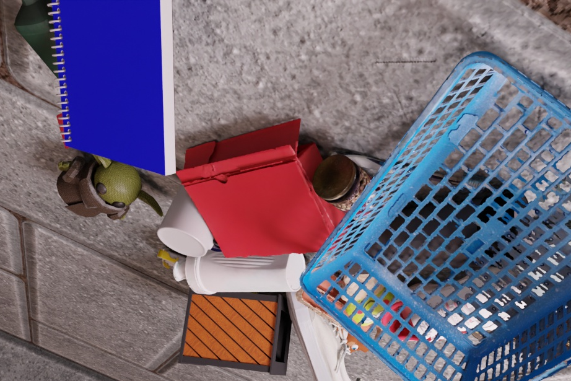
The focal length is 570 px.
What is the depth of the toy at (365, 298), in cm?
93.7
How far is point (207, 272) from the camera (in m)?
1.11
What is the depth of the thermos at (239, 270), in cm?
98.1
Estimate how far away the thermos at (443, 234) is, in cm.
71.1
